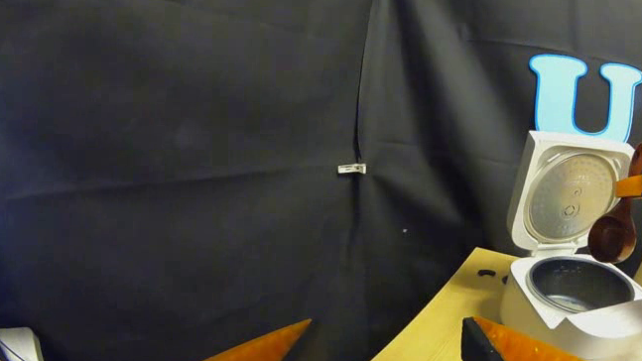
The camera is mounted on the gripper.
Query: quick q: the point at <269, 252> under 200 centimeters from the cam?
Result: Yes
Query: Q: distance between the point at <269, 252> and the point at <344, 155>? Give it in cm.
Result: Approx. 40.1 centimeters
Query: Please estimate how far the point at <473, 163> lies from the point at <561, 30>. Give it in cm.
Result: Approx. 53.8 centimeters
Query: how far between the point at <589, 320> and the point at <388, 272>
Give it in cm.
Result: Approx. 85.0 centimeters
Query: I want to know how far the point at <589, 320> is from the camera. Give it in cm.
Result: Approx. 25.4 centimeters
